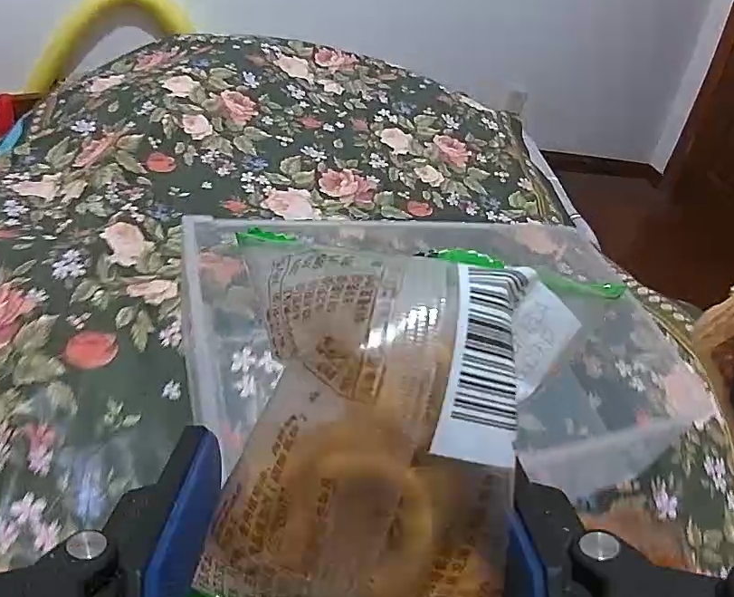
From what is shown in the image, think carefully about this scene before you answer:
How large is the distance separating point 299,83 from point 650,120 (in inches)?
77.59

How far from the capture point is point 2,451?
0.218 meters

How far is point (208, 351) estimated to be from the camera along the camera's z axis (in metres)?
0.213

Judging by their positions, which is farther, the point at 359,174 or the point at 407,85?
the point at 407,85

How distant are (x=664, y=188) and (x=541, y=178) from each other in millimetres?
1828

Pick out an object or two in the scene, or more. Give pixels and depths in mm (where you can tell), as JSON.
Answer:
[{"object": "floral bedspread", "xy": [11, 363], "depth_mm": 254}, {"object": "clear cookie bag", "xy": [373, 436]}]

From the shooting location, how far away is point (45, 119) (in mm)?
596

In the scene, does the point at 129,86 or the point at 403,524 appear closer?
the point at 403,524

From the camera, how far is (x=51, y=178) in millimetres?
468

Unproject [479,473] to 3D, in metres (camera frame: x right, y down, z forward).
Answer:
(0.017, 0.027, 0.081)

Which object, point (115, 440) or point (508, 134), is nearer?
point (115, 440)

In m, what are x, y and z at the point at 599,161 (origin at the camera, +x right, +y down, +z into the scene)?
(0.978, -0.569, 2.145)

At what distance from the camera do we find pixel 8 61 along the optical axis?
1.187 meters

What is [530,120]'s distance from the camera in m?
1.912

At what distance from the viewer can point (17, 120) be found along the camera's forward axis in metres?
0.771

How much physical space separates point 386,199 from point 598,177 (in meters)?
1.895

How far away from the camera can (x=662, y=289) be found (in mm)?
1662
